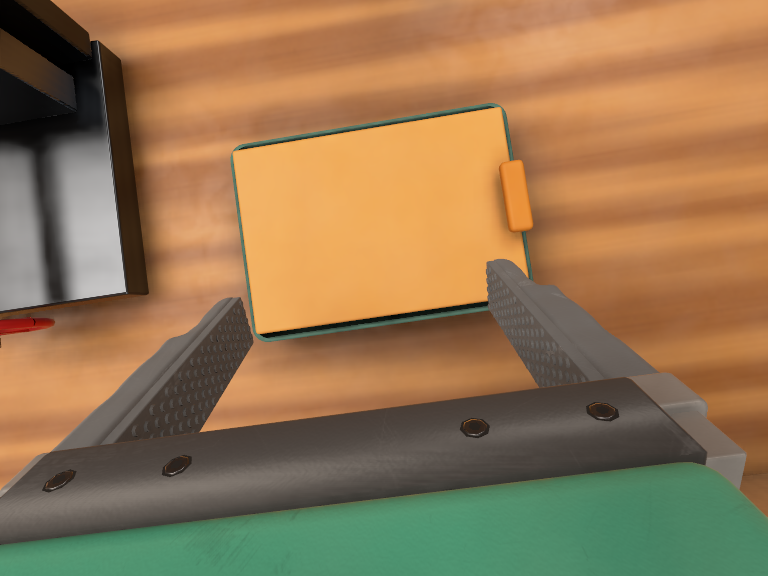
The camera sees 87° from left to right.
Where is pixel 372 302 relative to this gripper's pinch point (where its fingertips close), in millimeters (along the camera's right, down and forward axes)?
(1, 2, 63)

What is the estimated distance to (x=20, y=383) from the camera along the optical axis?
0.983 feet

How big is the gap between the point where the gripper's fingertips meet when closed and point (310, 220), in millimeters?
91

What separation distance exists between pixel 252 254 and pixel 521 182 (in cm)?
16.8

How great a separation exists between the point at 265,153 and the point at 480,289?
0.522 feet

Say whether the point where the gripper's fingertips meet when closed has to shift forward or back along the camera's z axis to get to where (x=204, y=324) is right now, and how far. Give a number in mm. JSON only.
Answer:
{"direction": "back", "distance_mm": 30}

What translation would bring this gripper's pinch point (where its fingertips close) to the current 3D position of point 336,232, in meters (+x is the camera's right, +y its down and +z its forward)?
(-0.021, -0.041, 0.066)

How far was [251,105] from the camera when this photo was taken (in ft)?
0.979

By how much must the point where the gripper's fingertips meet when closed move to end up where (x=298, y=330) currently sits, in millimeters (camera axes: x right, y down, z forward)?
(-52, 23, 99)

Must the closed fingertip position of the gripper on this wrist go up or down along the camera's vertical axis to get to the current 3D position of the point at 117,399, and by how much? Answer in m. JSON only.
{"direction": "down", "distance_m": 0.024}

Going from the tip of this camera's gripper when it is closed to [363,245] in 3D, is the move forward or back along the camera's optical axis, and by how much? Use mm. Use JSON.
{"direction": "forward", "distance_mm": 65}

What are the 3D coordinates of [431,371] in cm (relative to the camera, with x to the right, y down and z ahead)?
(3.4, 5.9, 28.5)

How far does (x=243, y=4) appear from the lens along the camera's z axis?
0.990 ft

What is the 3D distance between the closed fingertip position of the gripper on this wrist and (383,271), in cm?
6.6

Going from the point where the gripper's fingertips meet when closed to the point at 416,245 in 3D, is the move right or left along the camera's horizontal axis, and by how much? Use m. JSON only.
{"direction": "right", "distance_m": 0.028}

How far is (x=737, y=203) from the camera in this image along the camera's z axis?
10.97 inches

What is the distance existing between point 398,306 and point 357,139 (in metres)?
0.108

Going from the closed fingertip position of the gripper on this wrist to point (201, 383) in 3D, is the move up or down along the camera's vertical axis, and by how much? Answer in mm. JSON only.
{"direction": "down", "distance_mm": 26}

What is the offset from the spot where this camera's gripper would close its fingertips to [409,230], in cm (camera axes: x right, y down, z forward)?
(2.4, -4.2, 6.4)

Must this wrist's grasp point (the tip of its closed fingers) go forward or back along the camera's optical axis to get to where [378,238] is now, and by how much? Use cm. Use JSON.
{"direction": "forward", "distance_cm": 6.4}
